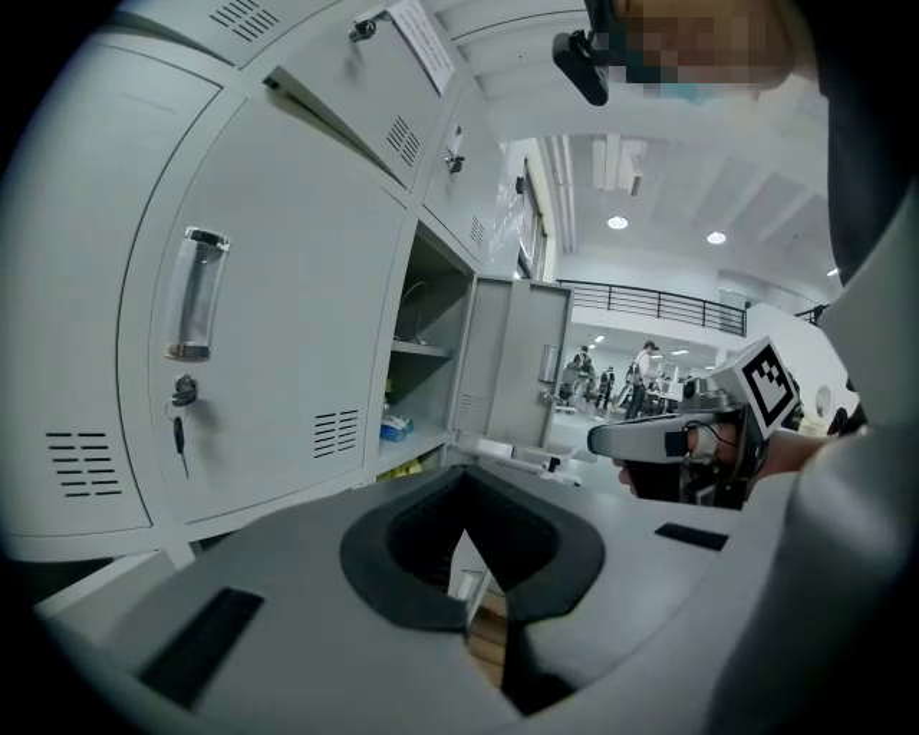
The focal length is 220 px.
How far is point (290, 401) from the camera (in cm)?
20.6
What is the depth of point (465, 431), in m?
0.561
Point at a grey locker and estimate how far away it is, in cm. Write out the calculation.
Location: (519, 320)
Edge pixels: (498, 440), (525, 281)
Size in pixels = sqrt((525 - 498)**2 + (440 - 281)**2) = 161 px
Real size ~ 41.9 cm
Distance from the camera = focal length * real size / size in pixels = 220 * 41.9 / 161 = 57.3 cm
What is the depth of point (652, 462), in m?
0.135
